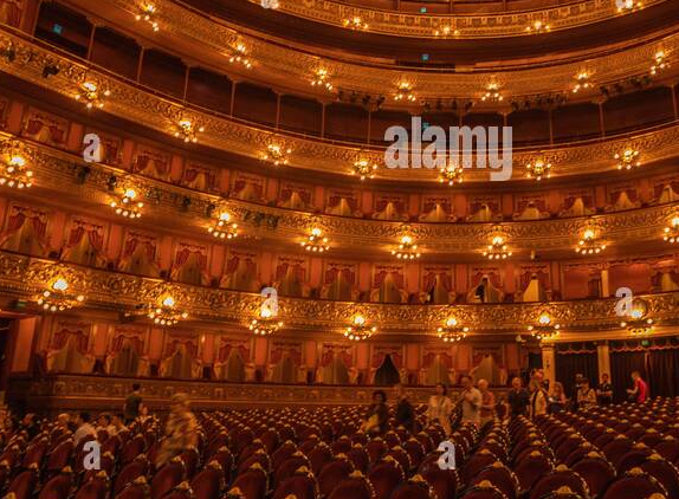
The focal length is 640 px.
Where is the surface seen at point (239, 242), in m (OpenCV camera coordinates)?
(-2.75, -0.28, 19.91)

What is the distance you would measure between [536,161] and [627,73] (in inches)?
158

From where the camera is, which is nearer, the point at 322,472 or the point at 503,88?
the point at 322,472

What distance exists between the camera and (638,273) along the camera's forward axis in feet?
61.2

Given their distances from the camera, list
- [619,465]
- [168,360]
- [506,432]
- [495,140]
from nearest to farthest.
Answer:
[619,465], [506,432], [168,360], [495,140]

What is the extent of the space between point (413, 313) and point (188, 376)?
6435mm

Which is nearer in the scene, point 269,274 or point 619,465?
point 619,465

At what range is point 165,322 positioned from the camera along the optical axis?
711 inches

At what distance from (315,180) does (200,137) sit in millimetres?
3901

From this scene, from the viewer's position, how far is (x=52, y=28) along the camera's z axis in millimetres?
18415

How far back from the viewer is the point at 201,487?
537cm

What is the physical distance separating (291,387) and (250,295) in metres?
2.87

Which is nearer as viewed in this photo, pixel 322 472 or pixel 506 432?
pixel 322 472

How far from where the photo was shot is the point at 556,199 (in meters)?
20.5

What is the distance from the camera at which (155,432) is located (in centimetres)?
1076

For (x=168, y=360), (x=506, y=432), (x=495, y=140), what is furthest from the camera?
(x=495, y=140)

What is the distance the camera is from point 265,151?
1987 centimetres

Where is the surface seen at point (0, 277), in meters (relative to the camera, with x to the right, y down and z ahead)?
(-7.01, 0.50, 15.32)

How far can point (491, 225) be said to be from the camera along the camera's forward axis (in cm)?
1979

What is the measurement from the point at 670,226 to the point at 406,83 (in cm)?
957

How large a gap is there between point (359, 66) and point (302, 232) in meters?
5.97

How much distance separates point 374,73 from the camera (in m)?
21.0

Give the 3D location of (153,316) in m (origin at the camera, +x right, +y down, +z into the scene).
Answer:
(-4.49, 1.60, 17.53)
